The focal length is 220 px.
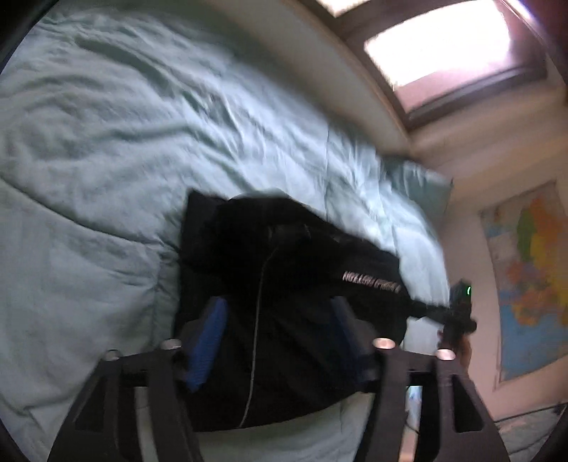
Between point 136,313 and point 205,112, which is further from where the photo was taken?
point 205,112

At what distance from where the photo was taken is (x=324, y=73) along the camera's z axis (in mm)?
563

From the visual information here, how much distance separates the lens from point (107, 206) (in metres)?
0.19

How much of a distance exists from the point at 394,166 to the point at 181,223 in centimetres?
95.6

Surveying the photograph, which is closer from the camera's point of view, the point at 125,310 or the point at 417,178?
the point at 125,310

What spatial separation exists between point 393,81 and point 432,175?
0.47 metres

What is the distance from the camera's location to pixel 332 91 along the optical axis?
2.077ft

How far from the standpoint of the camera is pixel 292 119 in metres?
0.53

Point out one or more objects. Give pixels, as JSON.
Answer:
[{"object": "black garment", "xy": [284, 302]}, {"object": "pale teal duvet", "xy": [89, 142]}]

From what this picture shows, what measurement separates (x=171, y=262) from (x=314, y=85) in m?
0.73

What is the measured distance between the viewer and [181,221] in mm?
260

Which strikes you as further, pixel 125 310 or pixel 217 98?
pixel 217 98

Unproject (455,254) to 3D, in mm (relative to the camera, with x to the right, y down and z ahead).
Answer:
(898, 66, 861)

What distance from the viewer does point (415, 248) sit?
2.462 ft

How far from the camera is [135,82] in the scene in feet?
0.72

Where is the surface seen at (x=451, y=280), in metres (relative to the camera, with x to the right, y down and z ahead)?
(0.865, 0.194, 0.854)

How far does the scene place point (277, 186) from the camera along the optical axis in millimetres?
421
